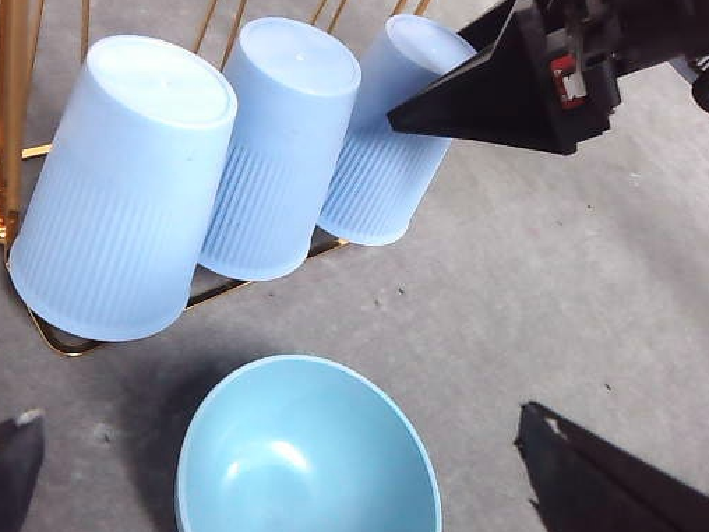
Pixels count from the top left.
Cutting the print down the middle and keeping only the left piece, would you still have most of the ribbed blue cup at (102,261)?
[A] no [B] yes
B
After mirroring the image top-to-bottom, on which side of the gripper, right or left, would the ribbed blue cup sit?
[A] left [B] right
A
